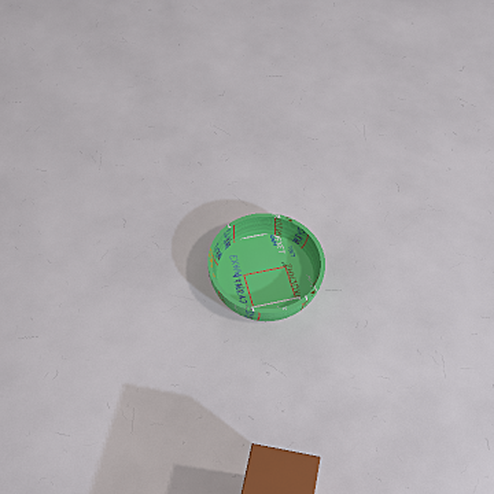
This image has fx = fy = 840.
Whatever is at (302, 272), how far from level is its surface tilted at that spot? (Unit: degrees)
0
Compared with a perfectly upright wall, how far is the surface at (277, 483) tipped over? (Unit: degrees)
90
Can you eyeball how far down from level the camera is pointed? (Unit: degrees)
57
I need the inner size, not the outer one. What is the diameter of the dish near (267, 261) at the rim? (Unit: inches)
2.8
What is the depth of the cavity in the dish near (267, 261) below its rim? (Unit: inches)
0.7
